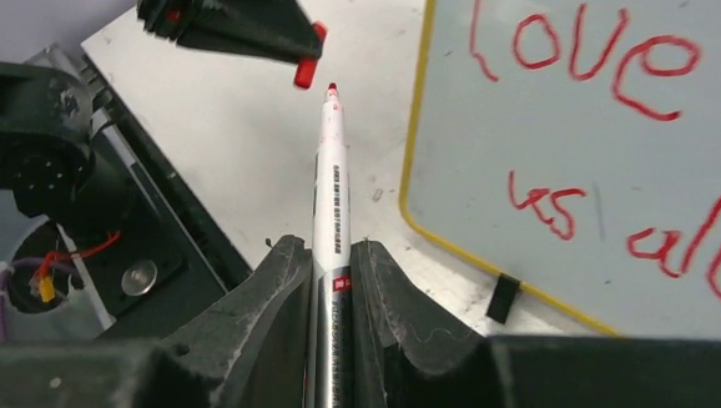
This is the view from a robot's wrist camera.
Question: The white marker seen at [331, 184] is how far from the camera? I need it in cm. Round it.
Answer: 15 centimetres.

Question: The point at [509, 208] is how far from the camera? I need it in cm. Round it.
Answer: 32 centimetres.

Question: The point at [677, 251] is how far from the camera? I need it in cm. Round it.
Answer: 26 centimetres.

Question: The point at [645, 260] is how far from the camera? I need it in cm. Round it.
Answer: 28 centimetres.

